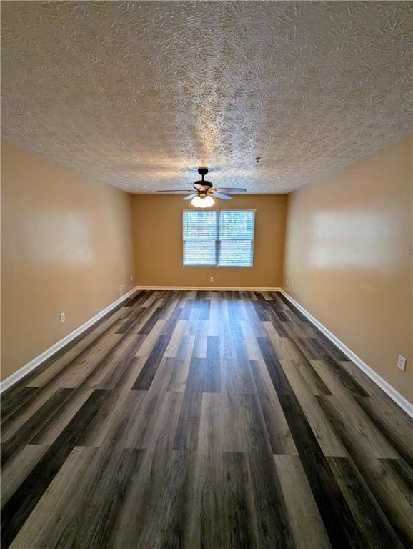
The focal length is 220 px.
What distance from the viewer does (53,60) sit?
3.70 ft

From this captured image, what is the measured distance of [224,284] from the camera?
583 centimetres

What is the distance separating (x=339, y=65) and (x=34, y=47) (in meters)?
1.52

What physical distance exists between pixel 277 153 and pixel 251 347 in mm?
2441

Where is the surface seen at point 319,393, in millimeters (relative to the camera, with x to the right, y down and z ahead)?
(1098, 1154, 2145)

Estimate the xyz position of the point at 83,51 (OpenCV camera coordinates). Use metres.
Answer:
(-0.60, -1.09, 1.08)

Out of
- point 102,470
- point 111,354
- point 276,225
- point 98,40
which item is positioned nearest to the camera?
point 98,40

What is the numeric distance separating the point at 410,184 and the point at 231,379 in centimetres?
249

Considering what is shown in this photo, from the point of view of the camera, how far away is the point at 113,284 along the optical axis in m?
4.65

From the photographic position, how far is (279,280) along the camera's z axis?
5758mm

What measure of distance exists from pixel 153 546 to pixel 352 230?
10.8 feet

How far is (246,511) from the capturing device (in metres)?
1.23

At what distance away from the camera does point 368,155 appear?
2.50 m

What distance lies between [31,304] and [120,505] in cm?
217

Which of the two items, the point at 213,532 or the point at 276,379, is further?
the point at 276,379

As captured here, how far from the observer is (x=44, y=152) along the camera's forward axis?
2488mm

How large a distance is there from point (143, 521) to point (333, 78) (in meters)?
2.66

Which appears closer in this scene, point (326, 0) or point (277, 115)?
point (326, 0)

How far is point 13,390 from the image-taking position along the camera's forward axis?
2156mm

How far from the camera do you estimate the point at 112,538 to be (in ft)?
3.65

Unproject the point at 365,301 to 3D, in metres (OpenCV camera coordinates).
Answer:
(1.82, 0.31, 2.54)

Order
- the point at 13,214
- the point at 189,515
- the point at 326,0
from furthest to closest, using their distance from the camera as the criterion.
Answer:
the point at 13,214
the point at 189,515
the point at 326,0

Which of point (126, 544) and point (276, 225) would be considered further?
point (276, 225)
